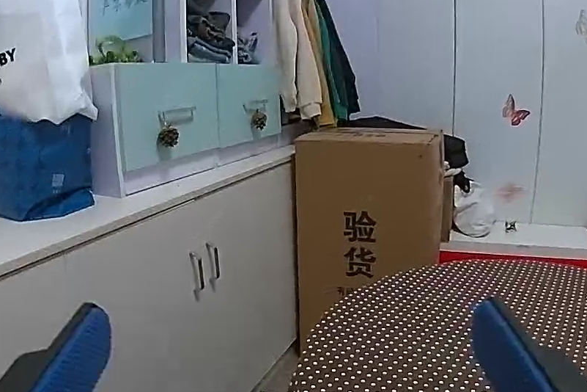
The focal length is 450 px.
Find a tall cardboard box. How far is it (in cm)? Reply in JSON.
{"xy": [368, 186], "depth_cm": 136.4}
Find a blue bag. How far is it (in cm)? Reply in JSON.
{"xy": [26, 169], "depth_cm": 77.4}
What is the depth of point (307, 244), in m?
1.488
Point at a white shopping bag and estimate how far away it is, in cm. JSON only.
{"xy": [26, 67], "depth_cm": 75.6}
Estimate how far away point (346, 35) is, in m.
1.940
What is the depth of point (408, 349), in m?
0.480
